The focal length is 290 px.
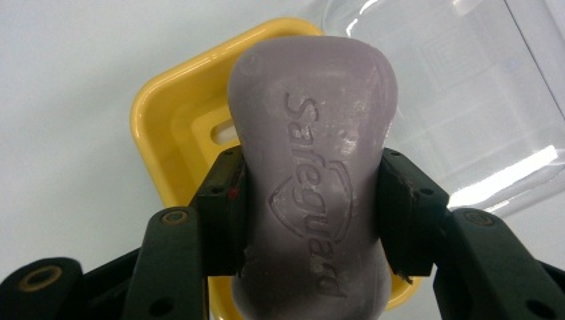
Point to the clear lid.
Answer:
[468, 87]

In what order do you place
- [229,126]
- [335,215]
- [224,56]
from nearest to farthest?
[335,215] < [224,56] < [229,126]

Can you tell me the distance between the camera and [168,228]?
64 millimetres

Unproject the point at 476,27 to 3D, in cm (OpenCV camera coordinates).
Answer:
(9.9, -6.8, 14.6)

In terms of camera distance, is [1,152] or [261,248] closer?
[261,248]

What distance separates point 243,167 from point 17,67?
0.167m

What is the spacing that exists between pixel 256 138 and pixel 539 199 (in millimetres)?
159

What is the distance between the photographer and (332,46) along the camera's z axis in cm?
7.9

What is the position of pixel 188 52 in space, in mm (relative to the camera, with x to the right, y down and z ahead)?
(-51, -58, 155)

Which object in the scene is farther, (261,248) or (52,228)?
(52,228)

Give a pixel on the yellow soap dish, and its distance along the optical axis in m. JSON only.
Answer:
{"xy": [160, 120], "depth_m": 0.129}

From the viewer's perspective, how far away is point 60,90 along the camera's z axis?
160 mm

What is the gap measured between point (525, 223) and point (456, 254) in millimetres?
125

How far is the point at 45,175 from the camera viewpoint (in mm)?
163

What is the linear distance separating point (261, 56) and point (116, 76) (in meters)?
0.119

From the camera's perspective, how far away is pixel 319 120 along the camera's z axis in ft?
0.233

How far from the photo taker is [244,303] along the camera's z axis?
8.2cm

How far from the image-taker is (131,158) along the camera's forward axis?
0.159 m

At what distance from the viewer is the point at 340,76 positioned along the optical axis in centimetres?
7.3
